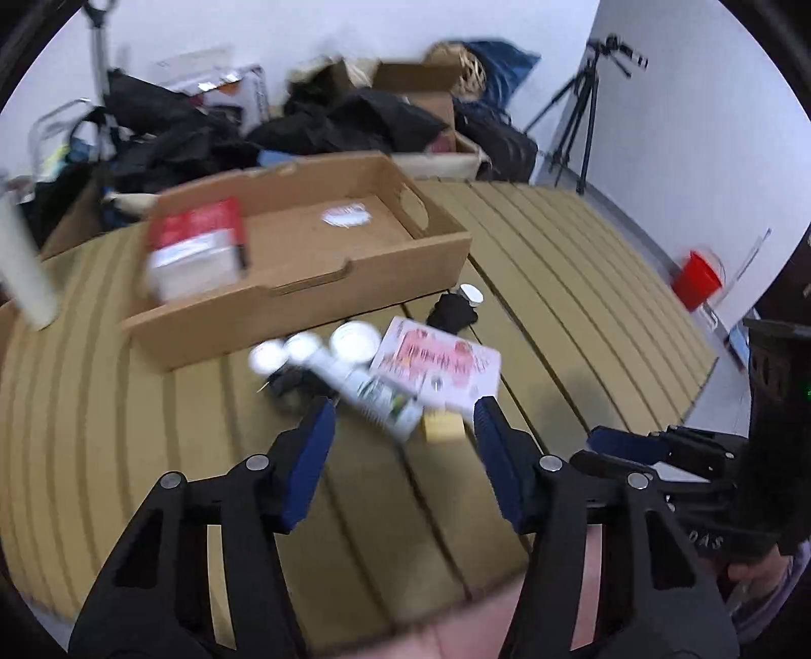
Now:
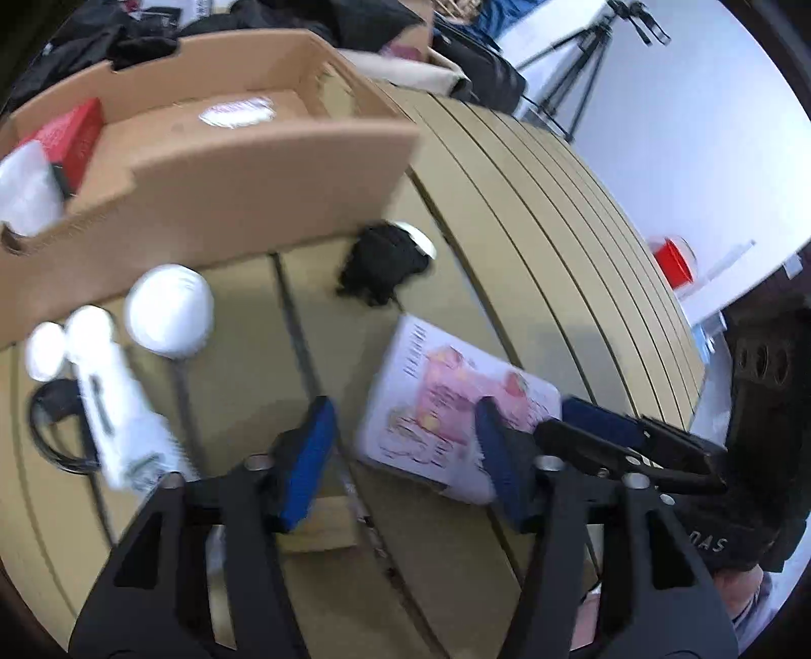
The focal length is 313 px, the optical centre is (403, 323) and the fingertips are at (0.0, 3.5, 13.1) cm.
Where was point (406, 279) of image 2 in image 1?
[467, 327]
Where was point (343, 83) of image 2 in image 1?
[417, 198]
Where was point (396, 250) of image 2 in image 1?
[459, 309]
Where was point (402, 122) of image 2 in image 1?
[464, 233]
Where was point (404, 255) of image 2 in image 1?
[465, 313]
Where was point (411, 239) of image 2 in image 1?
[467, 302]
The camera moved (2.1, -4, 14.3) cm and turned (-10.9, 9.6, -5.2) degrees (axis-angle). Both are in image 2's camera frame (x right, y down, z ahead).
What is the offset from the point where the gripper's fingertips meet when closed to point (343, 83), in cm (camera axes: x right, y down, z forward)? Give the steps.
Match in image 1: (417, 198)
Lens distortion: too large to triangulate
Depth ≈ 16.0 cm
Right of the camera ≈ -4.0 cm
Down from the camera ≈ -15.9 cm
From the fingertips = (right, down, depth) - fingertips = (-4.0, -15.9, 16.0) - (0.0, 3.5, 13.1) = (-4.0, -19.4, 2.9) cm
Between the fingers? no
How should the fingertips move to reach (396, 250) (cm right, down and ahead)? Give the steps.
Match in image 1: (459, 309)
Lens distortion: too large to triangulate
Depth ≈ 14.5 cm
Right of the camera = (x - centre x) * depth / focal length = (396 - 403) * 14.5 / 313 = -0.3 cm
Down from the camera = (y - centre y) * depth / focal length = (250 - 323) * 14.5 / 313 = -3.4 cm
From the fingertips = (right, down, depth) - fingertips = (-0.3, -3.4, 14.5) - (0.0, 3.5, 13.1) = (-0.3, -6.9, 1.4) cm
Between the fingers? no
